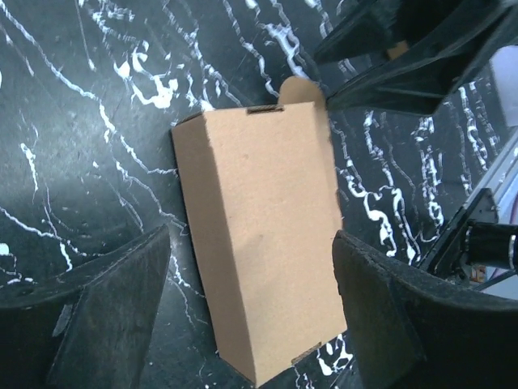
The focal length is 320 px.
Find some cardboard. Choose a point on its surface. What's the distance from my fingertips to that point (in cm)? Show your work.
Where the fingertips would meet: at (249, 237), depth ≈ 14.9 cm
Cardboard: at (256, 166), depth ≈ 20.3 cm
Ahead = object depth - fingertip depth = 20.3 - 14.9 = 5.4 cm
Right of the fingertips ≈ 0.4 cm
Down from the fingertips ≈ -3.8 cm
Distance = sqrt(ahead^2 + right^2 + down^2) = sqrt(5.4^2 + 0.4^2 + (-3.8)^2) = 6.6 cm
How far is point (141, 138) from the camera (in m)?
0.217
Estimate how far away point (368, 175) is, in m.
0.347
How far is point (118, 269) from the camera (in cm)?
9.4
